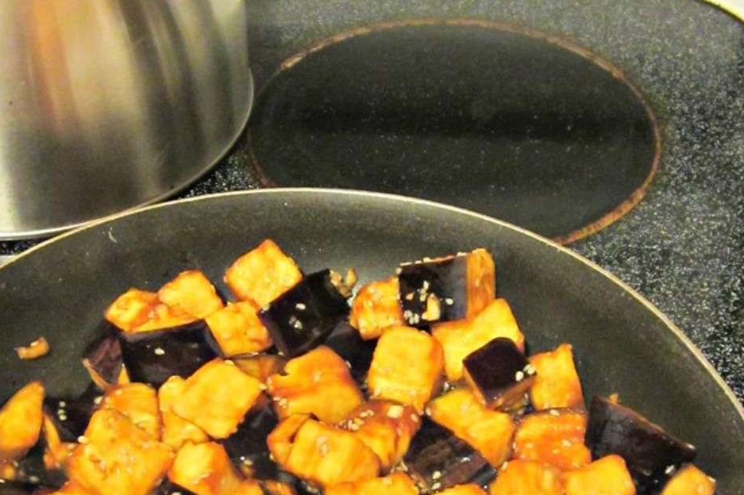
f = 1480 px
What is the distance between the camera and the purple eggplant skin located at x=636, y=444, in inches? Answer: 16.9 inches
